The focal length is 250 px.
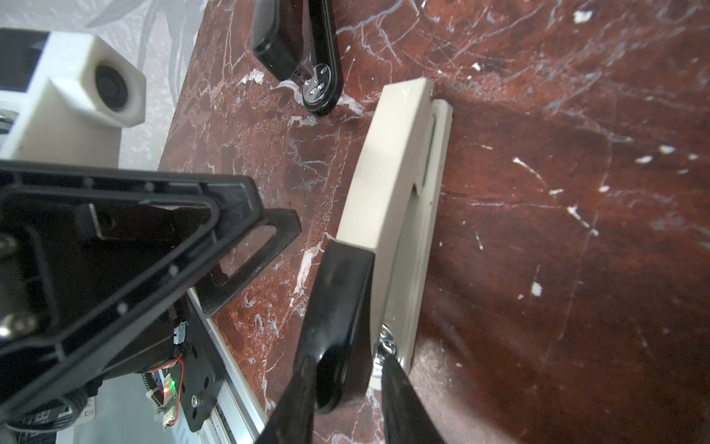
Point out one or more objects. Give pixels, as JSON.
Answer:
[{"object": "small black stapler", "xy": [303, 57]}]

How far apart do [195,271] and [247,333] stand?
0.561 ft

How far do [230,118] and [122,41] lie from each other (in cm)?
27.4

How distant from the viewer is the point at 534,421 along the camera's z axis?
0.339ft

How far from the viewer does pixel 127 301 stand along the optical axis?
7.3 centimetres

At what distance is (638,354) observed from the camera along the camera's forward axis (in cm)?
8.9

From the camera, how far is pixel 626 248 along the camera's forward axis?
94 millimetres

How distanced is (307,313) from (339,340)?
18mm

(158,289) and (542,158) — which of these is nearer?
(158,289)

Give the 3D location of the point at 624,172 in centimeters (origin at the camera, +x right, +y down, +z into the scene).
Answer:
(10.8, -1.9, 9.7)

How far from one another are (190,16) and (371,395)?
582 mm

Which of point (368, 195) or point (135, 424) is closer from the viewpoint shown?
point (368, 195)

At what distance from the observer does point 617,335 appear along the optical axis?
0.304ft

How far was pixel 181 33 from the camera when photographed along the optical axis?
433mm

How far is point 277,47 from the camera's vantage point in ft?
0.505

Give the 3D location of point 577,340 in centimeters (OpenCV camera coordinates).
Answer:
(9.2, 4.3, 9.9)

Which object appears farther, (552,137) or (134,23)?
(134,23)

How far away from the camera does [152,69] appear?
0.425 metres
